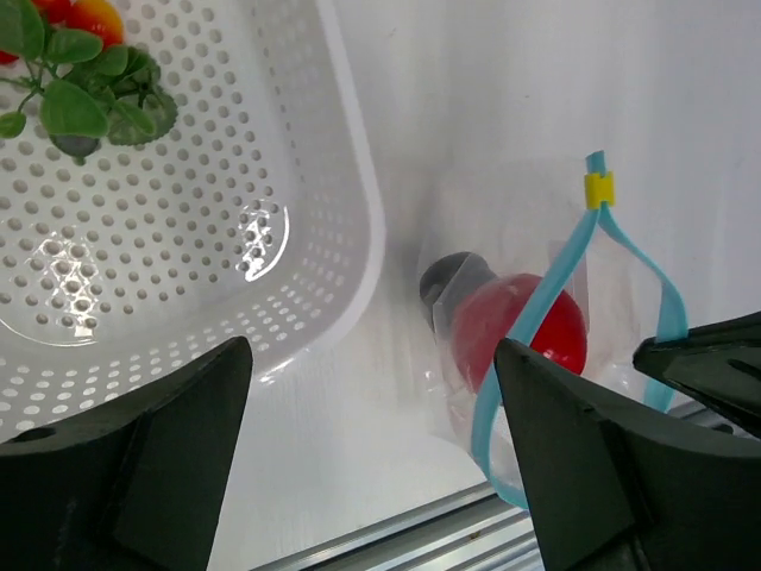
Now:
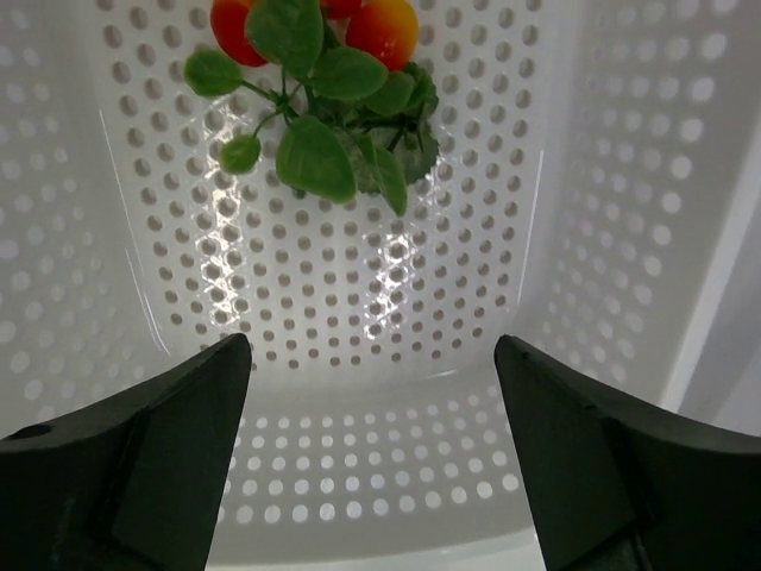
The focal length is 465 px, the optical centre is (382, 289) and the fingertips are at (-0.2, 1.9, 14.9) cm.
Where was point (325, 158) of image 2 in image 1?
[78, 108]
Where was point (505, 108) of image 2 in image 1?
[213, 66]
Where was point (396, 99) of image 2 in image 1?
[118, 60]
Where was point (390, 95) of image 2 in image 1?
[112, 59]
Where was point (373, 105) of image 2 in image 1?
[103, 69]
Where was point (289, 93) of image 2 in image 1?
[37, 78]
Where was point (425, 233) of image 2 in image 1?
[193, 170]
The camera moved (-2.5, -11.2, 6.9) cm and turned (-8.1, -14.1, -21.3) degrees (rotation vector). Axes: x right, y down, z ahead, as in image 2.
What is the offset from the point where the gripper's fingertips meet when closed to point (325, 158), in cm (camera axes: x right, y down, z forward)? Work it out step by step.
Match in image 1: (78, 108)
Lens distortion: small
Without the rotation = (78, 108) rotated by (8.1, 14.1, 21.3) degrees = (294, -26)
Shift in y = -26 - 158 = -184 px
Pixels from centre = -26 - 289 = -315 px
Depth = (focal length * move down - pixels from centre * move ahead) / shift = (465 * (-11.2) - (-315) * 6.9) / (-184) = (-5208 - (-2173.5)) / (-184) = -3034.5 / (-184) = 16.5 cm
Right of the camera = (x - centre x) * depth / focal length = (325 - 382) * 16.5 / 465 = -2.0 cm
Down from the camera = (y - centre y) * depth / focal length = (158 - 289) * 16.5 / 465 = -4.6 cm
Offset = (right, down, depth) - fingertips = (-2.0, -4.6, 16.5) - (-0.2, 1.9, 14.9) = (-1.8, -6.5, 1.6) cm
Is that point where the fingertips would close? no
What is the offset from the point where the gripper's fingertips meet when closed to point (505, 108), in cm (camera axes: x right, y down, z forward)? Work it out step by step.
Match in image 1: (213, 66)
Lens distortion: small
Without the rotation = (213, 66) rotated by (8.1, 14.1, 21.3) degrees = (430, -39)
Shift in y = -39 - 108 = -147 px
Pixels from centre = -39 - 289 = -328 px
Depth = (focal length * move down - pixels from centre * move ahead) / shift = (465 * (-11.2) - (-328) * 6.9) / (-147) = (-5208 - (-2263.2)) / (-147) = -2944.8 / (-147) = 20.0 cm
Right of the camera = (x - centre x) * depth / focal length = (505 - 382) * 20.0 / 465 = 5.3 cm
Down from the camera = (y - centre y) * depth / focal length = (108 - 289) * 20.0 / 465 = -7.8 cm
Offset = (right, down, depth) - fingertips = (5.3, -7.8, 20.0) - (-0.2, 1.9, 14.9) = (5.5, -9.7, 5.1) cm
Is that point where the fingertips would close? no
